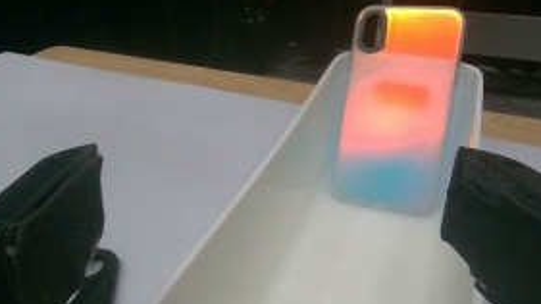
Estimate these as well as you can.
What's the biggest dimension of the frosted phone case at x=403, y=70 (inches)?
around 6 in
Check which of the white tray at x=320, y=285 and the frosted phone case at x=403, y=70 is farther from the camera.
the frosted phone case
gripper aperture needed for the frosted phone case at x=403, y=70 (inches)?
around 3 in
